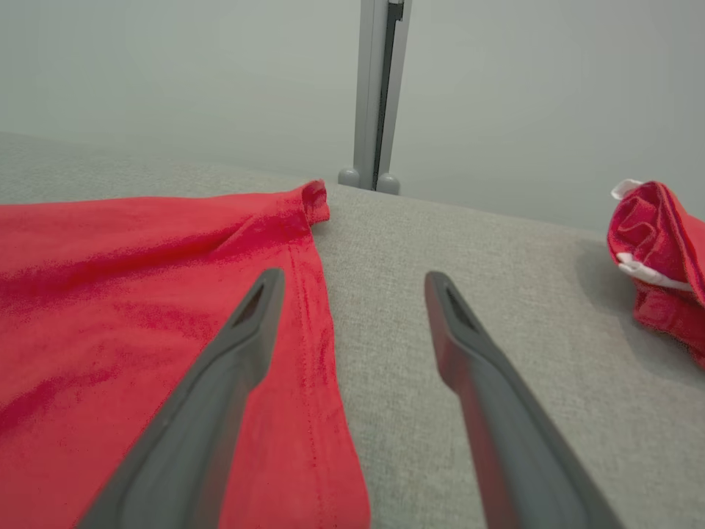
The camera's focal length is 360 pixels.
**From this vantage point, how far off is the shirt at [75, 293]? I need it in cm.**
around 17.7 cm

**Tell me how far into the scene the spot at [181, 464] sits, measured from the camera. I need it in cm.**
around 5.5 cm

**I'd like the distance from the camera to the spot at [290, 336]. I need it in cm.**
around 17.7 cm

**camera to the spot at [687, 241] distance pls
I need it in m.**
around 0.181 m

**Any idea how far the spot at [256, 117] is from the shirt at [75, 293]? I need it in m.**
around 0.495 m

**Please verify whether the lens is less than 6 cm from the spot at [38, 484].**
no

